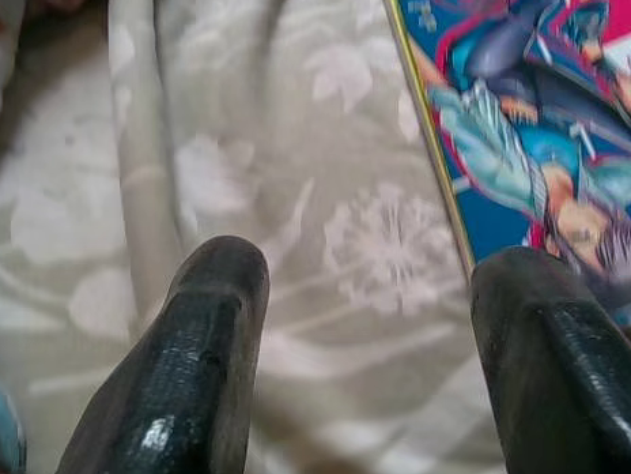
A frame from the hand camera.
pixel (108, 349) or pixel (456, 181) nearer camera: Pixel (108, 349)
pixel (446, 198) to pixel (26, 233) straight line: 0.172 m
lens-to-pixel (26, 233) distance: 0.219 m
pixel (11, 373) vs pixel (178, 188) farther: Pixel (178, 188)
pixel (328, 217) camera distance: 0.238 m
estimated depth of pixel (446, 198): 0.235 m
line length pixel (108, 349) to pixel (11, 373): 0.033 m
